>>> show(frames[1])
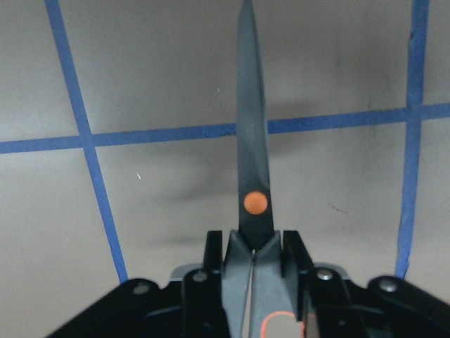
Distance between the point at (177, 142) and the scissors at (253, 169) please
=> Best guess: 11.7 centimeters.
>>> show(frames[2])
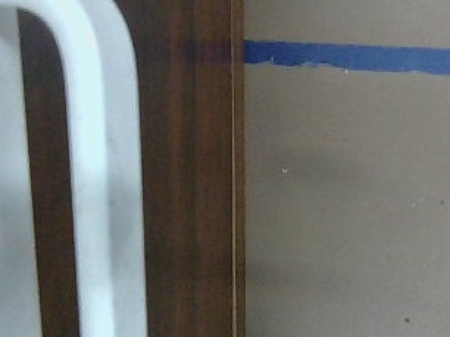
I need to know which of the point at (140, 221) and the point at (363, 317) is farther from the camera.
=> Looks like the point at (363, 317).
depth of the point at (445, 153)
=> The camera is 25.8 centimeters from the point at (445, 153).
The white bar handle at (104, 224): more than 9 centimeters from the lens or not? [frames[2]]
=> Yep.
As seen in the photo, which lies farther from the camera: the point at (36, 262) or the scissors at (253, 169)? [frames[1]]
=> The point at (36, 262) is the farther one.
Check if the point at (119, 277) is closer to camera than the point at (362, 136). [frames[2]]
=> Yep.
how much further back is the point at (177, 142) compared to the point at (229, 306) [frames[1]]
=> I'd say 10.4 centimeters.
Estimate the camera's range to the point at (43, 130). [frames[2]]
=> I'd estimate 15.8 centimeters.
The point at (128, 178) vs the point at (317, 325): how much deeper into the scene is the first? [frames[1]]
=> 17.2 centimeters, approximately.
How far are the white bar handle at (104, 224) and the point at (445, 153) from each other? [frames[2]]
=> That's roughly 17.2 centimeters.
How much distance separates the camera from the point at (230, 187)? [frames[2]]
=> Around 27.8 centimeters.
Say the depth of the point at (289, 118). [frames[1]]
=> Looks like 23.1 centimeters.
